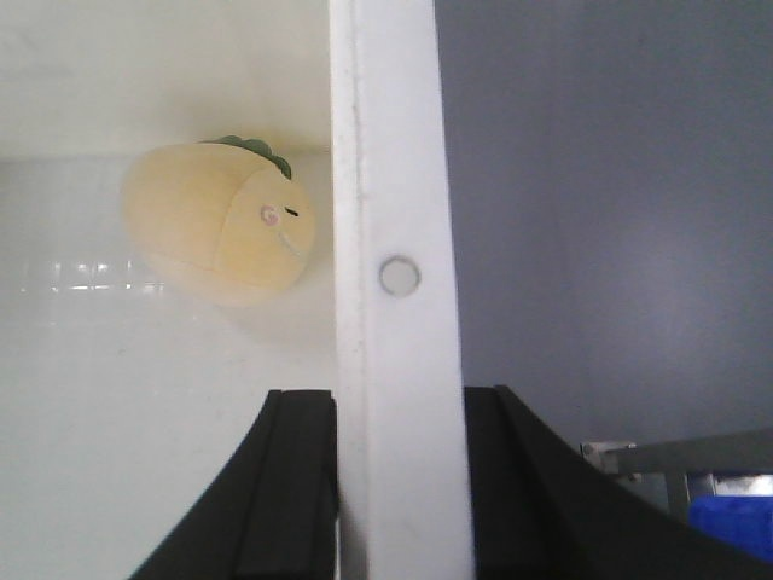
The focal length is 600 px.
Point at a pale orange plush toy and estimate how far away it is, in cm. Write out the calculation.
Location: (219, 220)
Opposite edges: (132, 237), (312, 209)
Size in the image = sqrt((312 - 132)**2 + (237 - 209)**2) = 182 px
Actual size ~ 8.4 cm
Distance = focal length * actual size / size in the image = 600 * 8.4 / 182 = 27.7 cm
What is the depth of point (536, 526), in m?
0.081
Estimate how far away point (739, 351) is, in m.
0.990
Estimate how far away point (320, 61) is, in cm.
25.7
